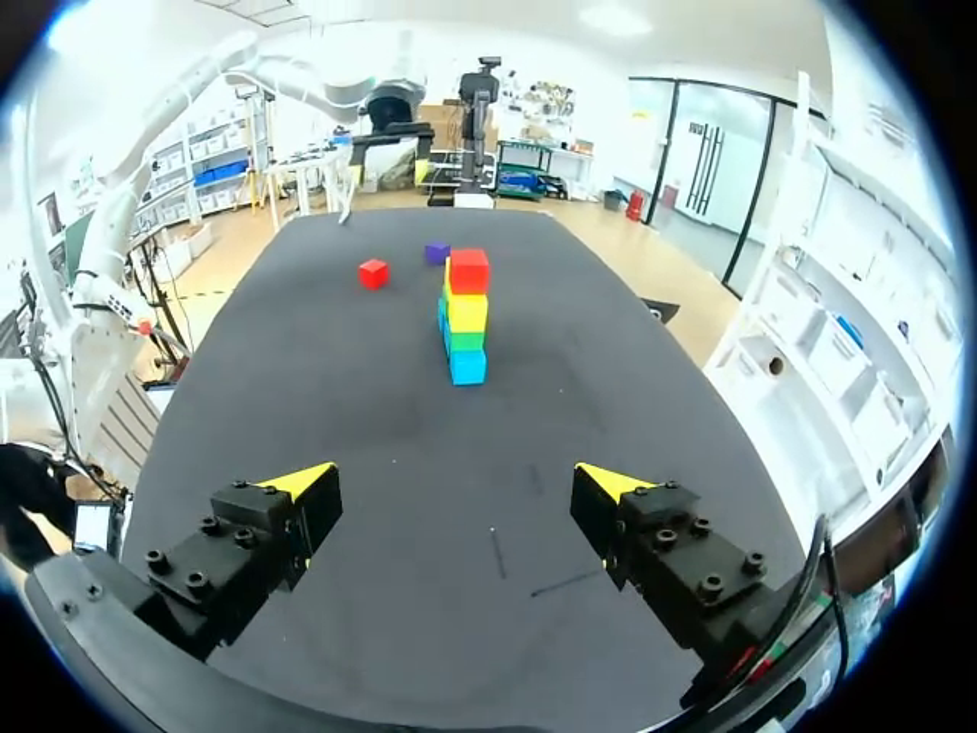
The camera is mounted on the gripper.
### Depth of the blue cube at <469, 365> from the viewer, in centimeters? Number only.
30.5

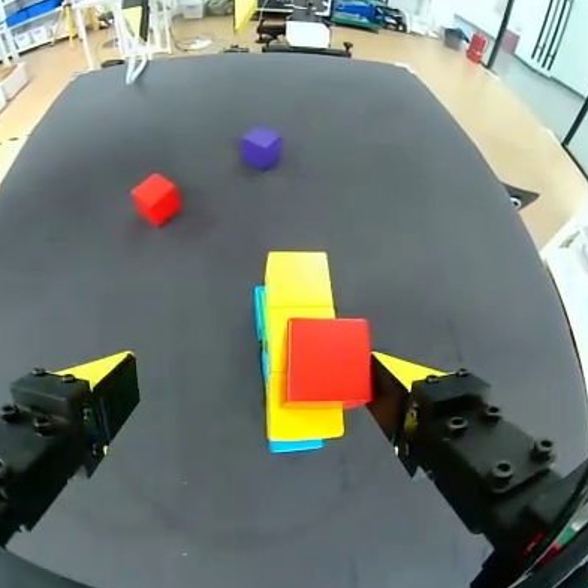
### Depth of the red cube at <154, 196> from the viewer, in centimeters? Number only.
25.9

